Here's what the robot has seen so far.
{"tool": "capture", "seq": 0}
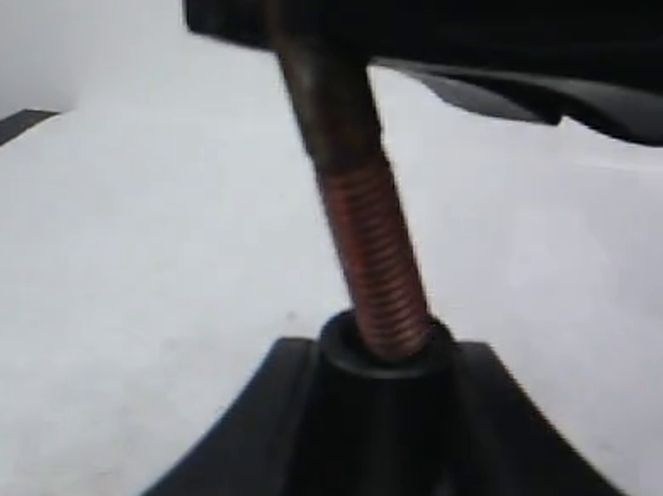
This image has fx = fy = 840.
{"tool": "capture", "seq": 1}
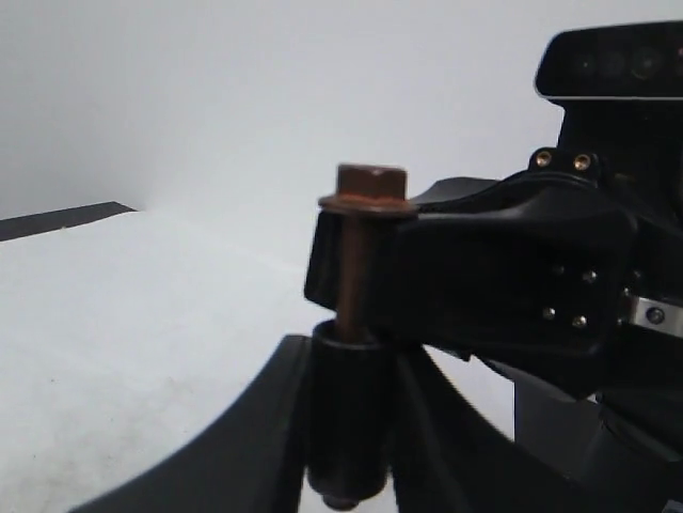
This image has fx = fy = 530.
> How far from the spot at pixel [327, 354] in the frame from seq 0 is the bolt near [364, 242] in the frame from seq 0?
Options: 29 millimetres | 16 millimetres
16 millimetres
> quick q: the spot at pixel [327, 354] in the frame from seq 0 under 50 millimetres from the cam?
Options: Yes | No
No
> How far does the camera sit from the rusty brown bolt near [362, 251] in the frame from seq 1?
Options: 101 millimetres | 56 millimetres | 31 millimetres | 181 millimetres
101 millimetres
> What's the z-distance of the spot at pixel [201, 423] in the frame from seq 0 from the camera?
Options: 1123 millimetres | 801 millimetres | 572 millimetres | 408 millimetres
408 millimetres
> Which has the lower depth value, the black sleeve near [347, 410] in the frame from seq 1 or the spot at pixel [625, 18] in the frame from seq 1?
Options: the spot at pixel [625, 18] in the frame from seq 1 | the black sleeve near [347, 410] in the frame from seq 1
the black sleeve near [347, 410] in the frame from seq 1
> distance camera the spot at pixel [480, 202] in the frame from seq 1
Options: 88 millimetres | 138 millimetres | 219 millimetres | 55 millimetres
138 millimetres
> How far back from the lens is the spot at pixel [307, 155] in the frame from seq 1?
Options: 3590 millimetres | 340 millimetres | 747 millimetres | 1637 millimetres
747 millimetres
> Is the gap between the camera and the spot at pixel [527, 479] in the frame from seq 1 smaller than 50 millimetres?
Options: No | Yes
No
